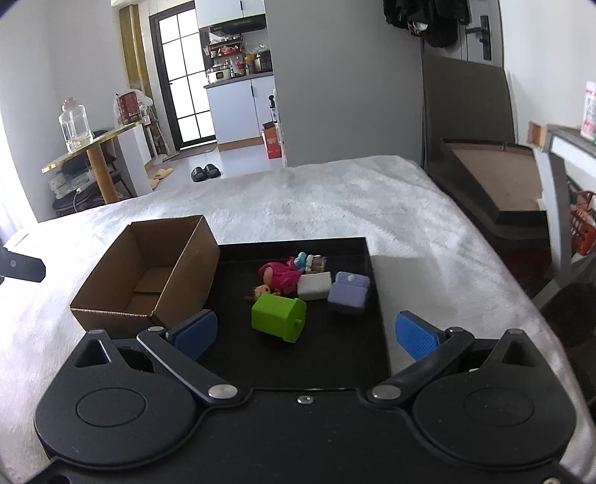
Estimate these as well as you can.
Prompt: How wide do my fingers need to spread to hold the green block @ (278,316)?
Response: 6.3 centimetres

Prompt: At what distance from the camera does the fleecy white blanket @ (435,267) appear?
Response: 39.1 centimetres

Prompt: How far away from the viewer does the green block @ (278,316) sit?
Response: 29.9 centimetres

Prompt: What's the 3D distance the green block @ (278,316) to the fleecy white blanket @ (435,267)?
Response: 25.0 centimetres

